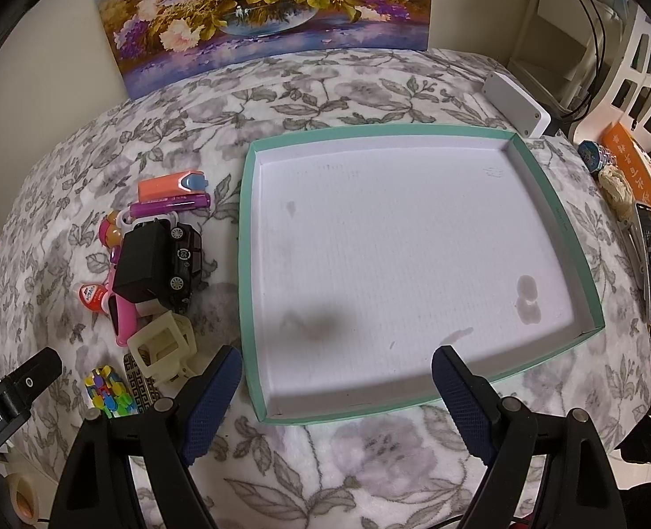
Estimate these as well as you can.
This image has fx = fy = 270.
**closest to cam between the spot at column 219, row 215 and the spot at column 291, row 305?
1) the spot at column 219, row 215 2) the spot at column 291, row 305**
2)

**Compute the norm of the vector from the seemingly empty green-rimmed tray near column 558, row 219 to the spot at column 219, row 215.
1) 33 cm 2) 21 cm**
1)

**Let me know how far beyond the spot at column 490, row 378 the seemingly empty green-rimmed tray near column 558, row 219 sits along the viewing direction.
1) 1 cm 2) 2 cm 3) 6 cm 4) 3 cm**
4)

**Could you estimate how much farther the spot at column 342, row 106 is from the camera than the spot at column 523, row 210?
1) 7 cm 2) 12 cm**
1)

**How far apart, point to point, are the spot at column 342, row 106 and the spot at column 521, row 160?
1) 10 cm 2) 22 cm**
2)

